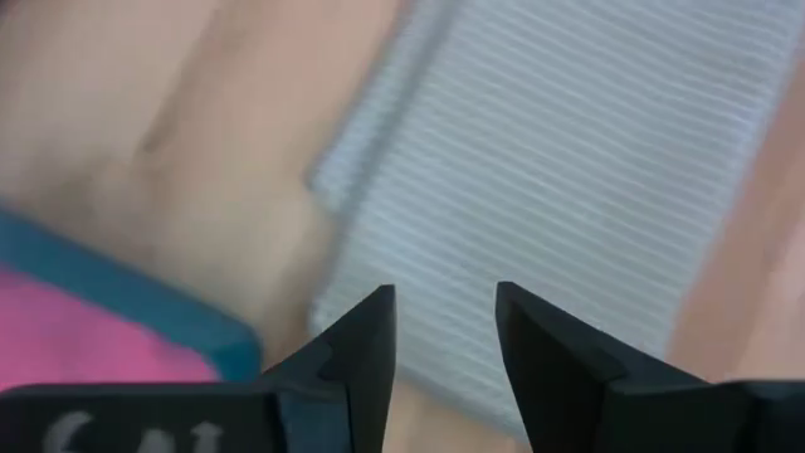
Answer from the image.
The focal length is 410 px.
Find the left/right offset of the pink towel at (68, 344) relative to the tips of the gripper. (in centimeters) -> Left: 13.6 cm
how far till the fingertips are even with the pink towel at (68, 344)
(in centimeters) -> 3.0 cm
